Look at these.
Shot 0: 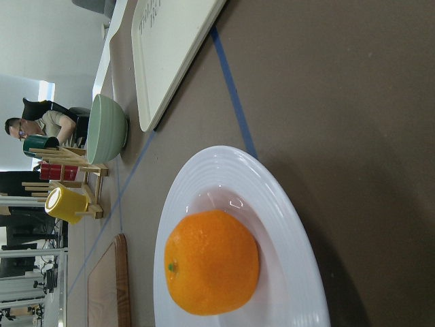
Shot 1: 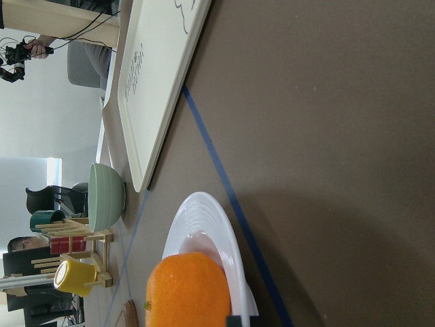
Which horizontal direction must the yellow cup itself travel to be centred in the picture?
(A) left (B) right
(B) right
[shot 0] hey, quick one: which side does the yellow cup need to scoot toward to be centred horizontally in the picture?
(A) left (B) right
(B) right
